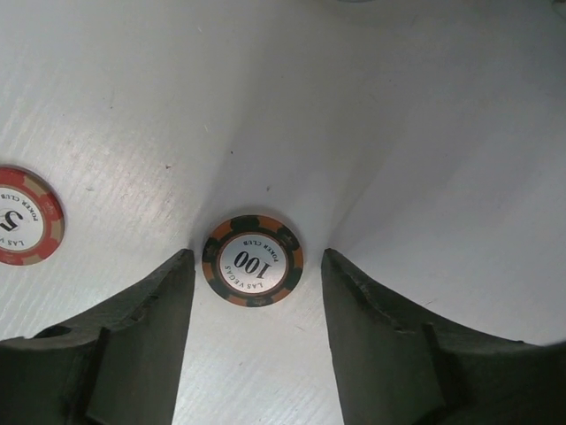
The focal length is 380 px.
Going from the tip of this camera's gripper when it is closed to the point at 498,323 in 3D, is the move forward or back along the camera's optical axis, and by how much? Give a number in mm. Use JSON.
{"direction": "forward", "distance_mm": 18}

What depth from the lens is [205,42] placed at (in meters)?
0.123

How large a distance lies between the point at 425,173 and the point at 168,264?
96 millimetres

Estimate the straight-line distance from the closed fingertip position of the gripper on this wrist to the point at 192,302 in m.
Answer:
0.033

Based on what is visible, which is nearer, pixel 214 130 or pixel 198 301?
pixel 214 130

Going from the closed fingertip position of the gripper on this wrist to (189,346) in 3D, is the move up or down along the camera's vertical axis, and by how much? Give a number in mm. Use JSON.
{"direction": "down", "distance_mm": 43}

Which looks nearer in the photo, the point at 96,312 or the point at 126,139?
the point at 96,312

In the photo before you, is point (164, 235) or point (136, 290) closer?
point (136, 290)

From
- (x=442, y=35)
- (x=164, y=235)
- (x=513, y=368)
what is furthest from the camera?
(x=164, y=235)

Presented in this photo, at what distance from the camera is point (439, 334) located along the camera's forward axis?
0.236 feet

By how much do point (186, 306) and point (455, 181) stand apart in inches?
4.18

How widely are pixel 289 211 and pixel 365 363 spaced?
0.229ft

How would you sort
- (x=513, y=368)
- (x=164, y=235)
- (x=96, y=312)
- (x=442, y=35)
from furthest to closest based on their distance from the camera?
1. (x=164, y=235)
2. (x=442, y=35)
3. (x=96, y=312)
4. (x=513, y=368)

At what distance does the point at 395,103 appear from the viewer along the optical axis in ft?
0.436

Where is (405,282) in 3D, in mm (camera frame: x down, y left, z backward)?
(28, -50, -158)

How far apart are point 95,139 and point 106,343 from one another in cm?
9.5

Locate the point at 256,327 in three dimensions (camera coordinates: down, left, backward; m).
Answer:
(0.049, 0.012, -0.164)

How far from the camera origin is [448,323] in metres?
0.082

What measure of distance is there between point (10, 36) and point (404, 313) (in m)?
0.146

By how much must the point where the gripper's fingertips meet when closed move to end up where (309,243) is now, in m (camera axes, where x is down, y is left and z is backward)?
(-0.005, -0.020, -0.002)

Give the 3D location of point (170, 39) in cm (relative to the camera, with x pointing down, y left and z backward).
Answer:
(-5.7, 3.7, -12.3)

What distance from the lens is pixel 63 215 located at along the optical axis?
0.468ft

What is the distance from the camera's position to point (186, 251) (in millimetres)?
139

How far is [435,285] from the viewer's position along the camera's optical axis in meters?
0.159

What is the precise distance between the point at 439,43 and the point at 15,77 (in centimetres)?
14.3

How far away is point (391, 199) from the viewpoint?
145 mm

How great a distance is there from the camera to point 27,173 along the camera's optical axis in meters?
0.137
